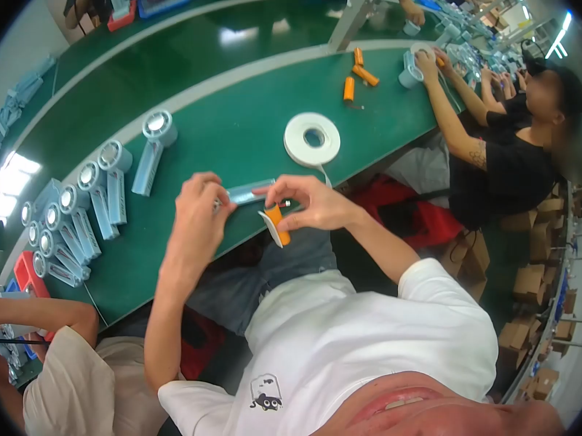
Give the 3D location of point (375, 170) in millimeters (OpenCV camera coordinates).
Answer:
(413, -234, 1022)

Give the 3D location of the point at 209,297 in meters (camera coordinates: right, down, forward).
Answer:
(-0.225, 0.216, 0.559)

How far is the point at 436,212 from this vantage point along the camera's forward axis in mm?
749

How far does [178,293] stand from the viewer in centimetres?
25.3

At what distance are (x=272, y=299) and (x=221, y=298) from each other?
0.474ft

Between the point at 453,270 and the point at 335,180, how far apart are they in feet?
2.821

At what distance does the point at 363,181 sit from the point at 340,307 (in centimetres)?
82.5

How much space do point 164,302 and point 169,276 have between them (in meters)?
0.040

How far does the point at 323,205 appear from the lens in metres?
0.321

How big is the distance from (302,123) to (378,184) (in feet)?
2.657

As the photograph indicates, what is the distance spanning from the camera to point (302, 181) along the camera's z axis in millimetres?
321

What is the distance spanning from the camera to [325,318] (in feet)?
1.315

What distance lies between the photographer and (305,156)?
0.400m

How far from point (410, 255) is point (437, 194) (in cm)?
44.2

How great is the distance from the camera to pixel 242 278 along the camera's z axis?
586 millimetres

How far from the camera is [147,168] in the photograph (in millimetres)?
322

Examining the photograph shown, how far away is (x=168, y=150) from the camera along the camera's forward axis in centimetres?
36.0

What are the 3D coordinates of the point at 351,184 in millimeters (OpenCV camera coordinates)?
(324, -182, 1160)
